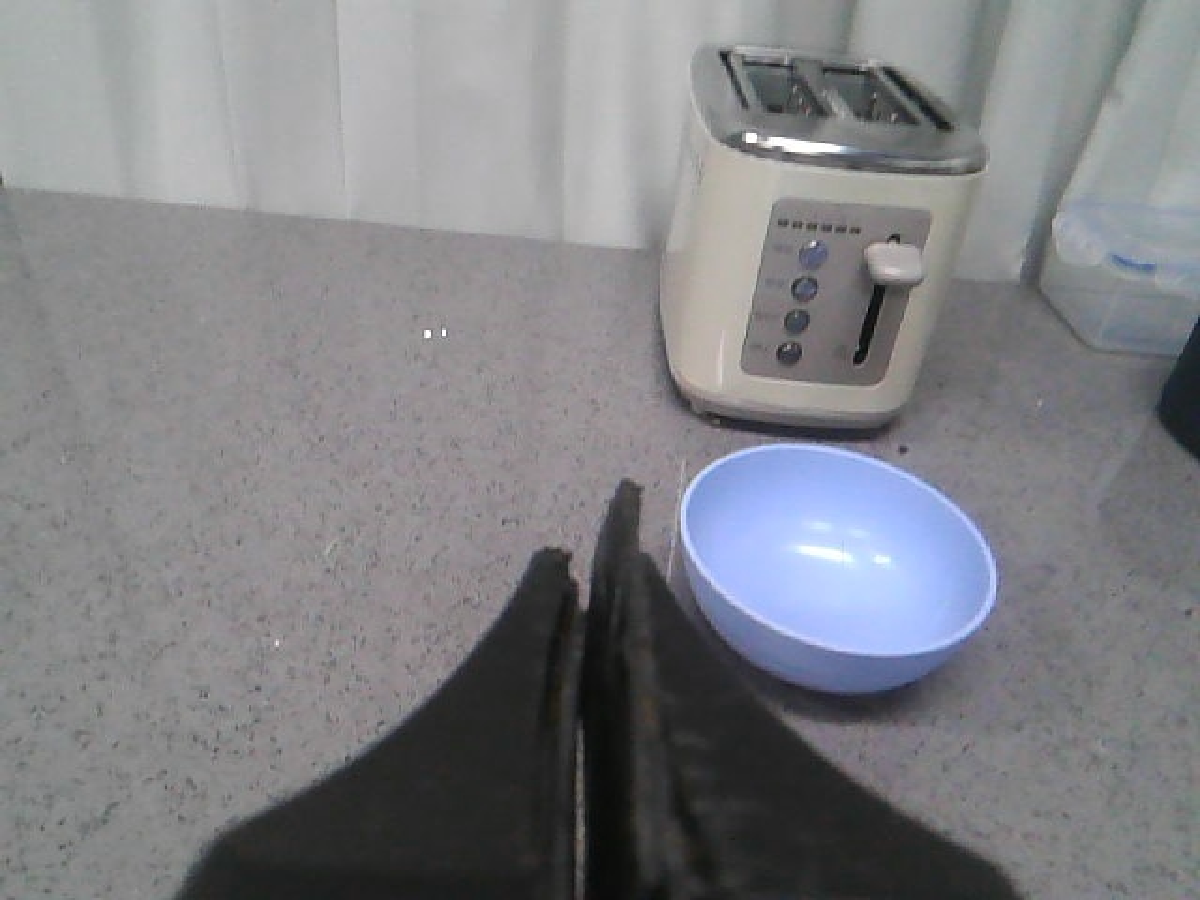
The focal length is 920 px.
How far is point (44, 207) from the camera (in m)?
0.75
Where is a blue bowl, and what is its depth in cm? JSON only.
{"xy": [839, 565], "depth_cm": 44.6}
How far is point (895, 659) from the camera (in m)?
0.35
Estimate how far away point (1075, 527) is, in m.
0.51
